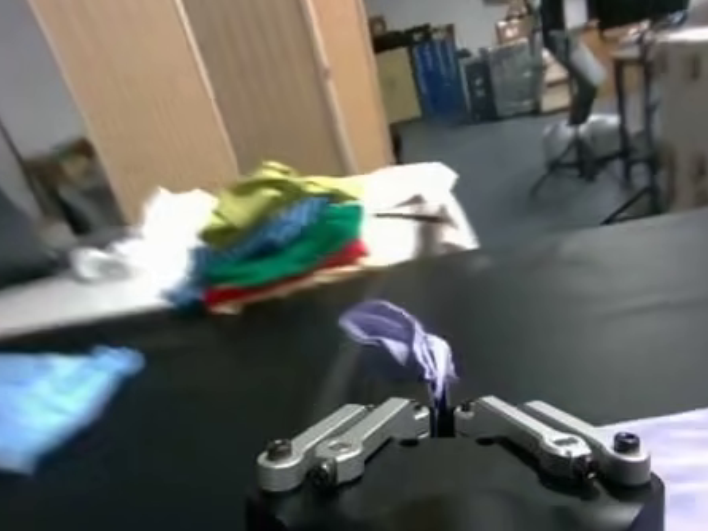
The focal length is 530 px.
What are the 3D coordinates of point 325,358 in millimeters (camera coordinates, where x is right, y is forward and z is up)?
(-26, 514, -90)

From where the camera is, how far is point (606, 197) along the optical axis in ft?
9.59

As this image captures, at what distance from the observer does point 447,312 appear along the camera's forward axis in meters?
0.52

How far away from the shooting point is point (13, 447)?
1.659 feet

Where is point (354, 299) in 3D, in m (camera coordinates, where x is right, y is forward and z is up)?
(0.002, 0.618, -0.040)

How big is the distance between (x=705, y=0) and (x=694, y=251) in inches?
103.51

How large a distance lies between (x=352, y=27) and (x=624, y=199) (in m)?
1.76

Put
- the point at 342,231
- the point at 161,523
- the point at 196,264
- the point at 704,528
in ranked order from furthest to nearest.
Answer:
the point at 196,264
the point at 342,231
the point at 161,523
the point at 704,528

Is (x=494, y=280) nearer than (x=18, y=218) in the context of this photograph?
Yes

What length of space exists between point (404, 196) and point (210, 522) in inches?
27.80

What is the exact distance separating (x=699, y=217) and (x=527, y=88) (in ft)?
18.86

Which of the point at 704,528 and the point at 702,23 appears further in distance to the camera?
the point at 702,23

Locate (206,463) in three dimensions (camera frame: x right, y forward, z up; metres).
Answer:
(-0.114, 0.422, -0.154)

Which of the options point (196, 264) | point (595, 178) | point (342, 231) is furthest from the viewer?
point (595, 178)

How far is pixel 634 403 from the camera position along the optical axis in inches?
13.03

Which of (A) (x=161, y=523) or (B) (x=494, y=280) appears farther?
(B) (x=494, y=280)

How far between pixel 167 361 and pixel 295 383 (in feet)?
0.66

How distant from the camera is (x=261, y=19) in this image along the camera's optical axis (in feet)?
6.76

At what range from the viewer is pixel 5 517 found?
0.44m

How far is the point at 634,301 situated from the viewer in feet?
1.44

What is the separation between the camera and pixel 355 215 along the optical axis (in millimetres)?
829

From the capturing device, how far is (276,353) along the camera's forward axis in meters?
0.55

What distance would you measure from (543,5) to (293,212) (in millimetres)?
2786
